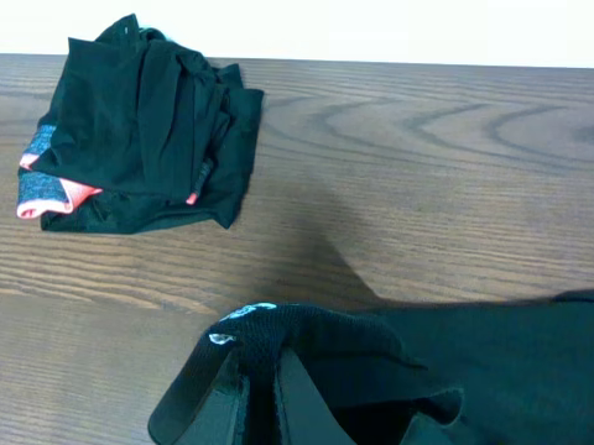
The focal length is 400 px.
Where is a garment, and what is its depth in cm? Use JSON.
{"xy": [152, 118], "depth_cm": 39.1}
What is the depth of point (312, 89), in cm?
52.4
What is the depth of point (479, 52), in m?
0.50
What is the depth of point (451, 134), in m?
0.48
